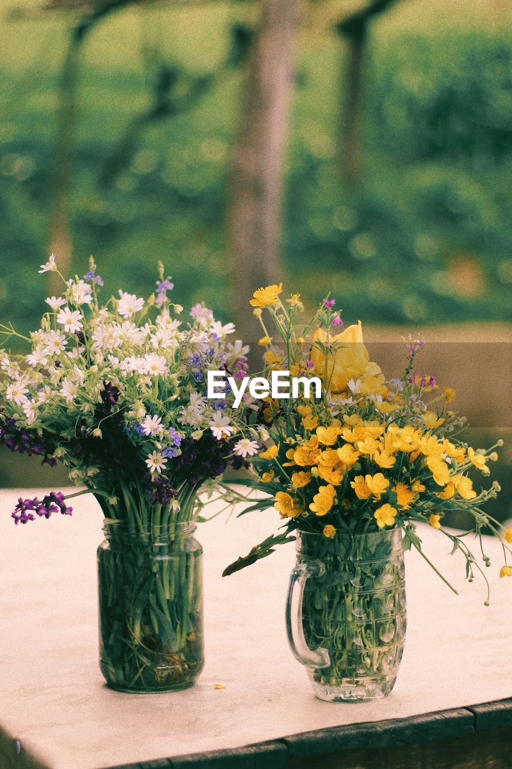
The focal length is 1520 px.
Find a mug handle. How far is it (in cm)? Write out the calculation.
Pixel: (297, 616)
Edge pixels: (300, 563), (306, 667)
Size in the image = √((306 - 300)² + (667 - 563)²) = 104 px
Physical size ≈ 9.0 cm
Depth = focal length · physical size / size in the image = 1520 · 9.0 / 104 = 131.5 cm
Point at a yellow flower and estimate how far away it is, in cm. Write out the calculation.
Pixel: (344, 359)
Edge pixels: (314, 334), (377, 385)
Size in the image = √((377 - 314)² + (385 - 334)²) = 81 px
Physical size ≈ 7.3 cm
Depth = focal length · physical size / size in the image = 1520 · 7.3 / 81 = 137.0 cm
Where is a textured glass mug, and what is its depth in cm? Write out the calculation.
Pixel: (347, 613)
Edge pixels: (349, 534), (349, 700)
Size in the image = 700 - 534 = 166 px
Physical size ≈ 14.4 cm
Depth = focal length · physical size / size in the image = 1520 · 14.4 / 166 = 131.9 cm
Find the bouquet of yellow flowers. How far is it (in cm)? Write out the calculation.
Pixel: (356, 491)
Edge pixels: (332, 301), (372, 697)
Size in the image = √((372 - 332)² + (697 - 301)²) = 398 px
Physical size ≈ 34.8 cm
Depth = focal length · physical size / size in the image = 1520 · 34.8 / 398 = 132.9 cm
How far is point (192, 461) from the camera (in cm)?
135.7
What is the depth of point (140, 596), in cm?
135.9
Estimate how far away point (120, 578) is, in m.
1.37
